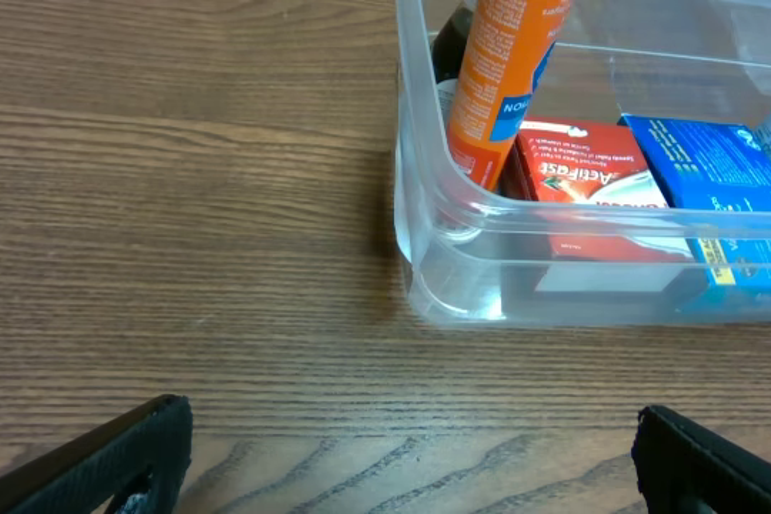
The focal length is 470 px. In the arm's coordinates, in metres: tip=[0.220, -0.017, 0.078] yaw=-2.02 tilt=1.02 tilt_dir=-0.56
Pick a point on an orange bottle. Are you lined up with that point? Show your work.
Orange bottle: pixel (503, 72)
Where the gripper would land if it went straight down: (366, 477)
Offset right in the picture ≈ 0.031 m
Offset up in the picture ≈ 0.116 m
Picture right, in the arm's axes = (cos(yaw), sin(yaw)) = (cos(-2.02), sin(-2.02)) = (-0.434, -0.901)
Picture up, in the arm's axes = (-sin(yaw), cos(yaw)) = (0.901, -0.434)
Move = offset right · picture right + offset up · picture up = 0.031 · (-0.434, -0.901) + 0.116 · (0.901, -0.434) = (0.091, -0.078) m
Target = tip + move = (0.220, -0.017) + (0.091, -0.078) = (0.311, -0.095) m
Distance to move = √(0.091² + (-0.078)²) = 0.120 m
Lined up (within 0.02 m)? 0.120 ≥ 0.02, so no
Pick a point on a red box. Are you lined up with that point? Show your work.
Red box: pixel (580, 163)
Where the gripper would land if it went straight down: (366, 477)
Offset right in the picture ≈ 0.092 m
Offset up in the picture ≈ 0.138 m
Picture right, in the arm's axes = (cos(yaw), sin(yaw)) = (cos(-2.02), sin(-2.02)) = (-0.434, -0.901)
Picture up, in the arm's axes = (-sin(yaw), cos(yaw)) = (0.901, -0.434)
Move = offset right · picture right + offset up · picture up = 0.092 · (-0.434, -0.901) + 0.138 · (0.901, -0.434) = (0.084, -0.143) m
Target = tip + move = (0.220, -0.017) + (0.084, -0.143) = (0.304, -0.160) m
Distance to move = √(0.084² + (-0.143)²) = 0.166 m
Lined up (within 0.02 m)? 0.166 ≥ 0.02, so no
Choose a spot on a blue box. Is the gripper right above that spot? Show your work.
Blue box: pixel (708, 186)
Where the gripper would land if it went straight down: (366, 477)
Offset right in the picture ≈ 0.158 m
Offset up in the picture ≈ 0.131 m
Picture right, in the arm's axes = (cos(yaw), sin(yaw)) = (cos(-2.02), sin(-2.02)) = (-0.434, -0.901)
Picture up, in the arm's axes = (-sin(yaw), cos(yaw)) = (0.901, -0.434)
Move = offset right · picture right + offset up · picture up = 0.158 · (-0.434, -0.901) + 0.131 · (0.901, -0.434) = (0.049, -0.199) m
Target = tip + move = (0.220, -0.017) + (0.049, -0.199) = (0.269, -0.216) m
Distance to move = √(0.049² + (-0.199)²) = 0.205 m
Lined up (within 0.02 m)? 0.205 ≥ 0.02, so no
